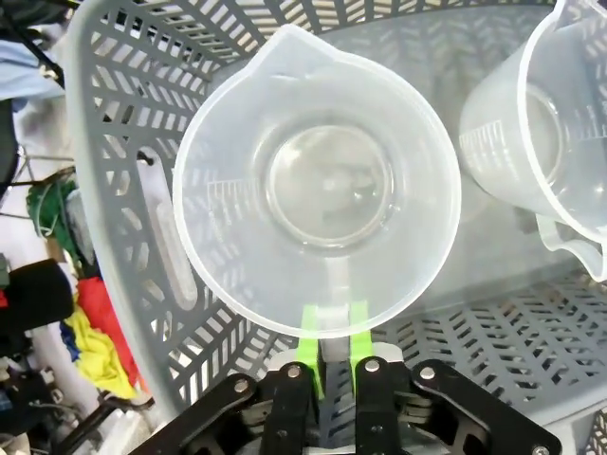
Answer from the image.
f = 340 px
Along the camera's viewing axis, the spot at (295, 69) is 11.7 centimetres out.
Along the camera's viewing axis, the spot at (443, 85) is 19.7 centimetres out.
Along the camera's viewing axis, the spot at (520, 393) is 11.9 centimetres out.
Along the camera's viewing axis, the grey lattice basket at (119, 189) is 13.4 centimetres out.
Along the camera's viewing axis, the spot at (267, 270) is 15.3 centimetres out.
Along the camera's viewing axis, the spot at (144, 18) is 13.1 centimetres out.
